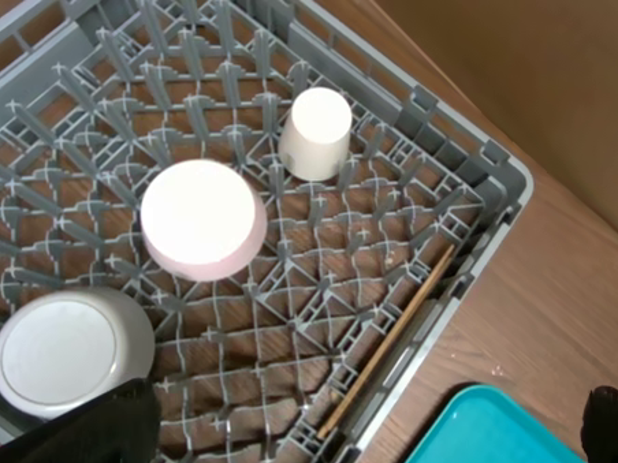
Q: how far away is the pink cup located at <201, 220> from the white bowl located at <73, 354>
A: approx. 14.7 centimetres
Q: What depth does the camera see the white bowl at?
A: approx. 35.0 centimetres
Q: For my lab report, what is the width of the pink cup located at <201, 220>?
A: approx. 11.2 centimetres
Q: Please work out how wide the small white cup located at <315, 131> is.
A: approx. 6.4 centimetres
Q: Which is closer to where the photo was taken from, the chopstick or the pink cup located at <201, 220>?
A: the pink cup
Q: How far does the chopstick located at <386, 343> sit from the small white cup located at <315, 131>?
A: approx. 23.1 centimetres
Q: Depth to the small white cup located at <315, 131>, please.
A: approx. 41.8 centimetres
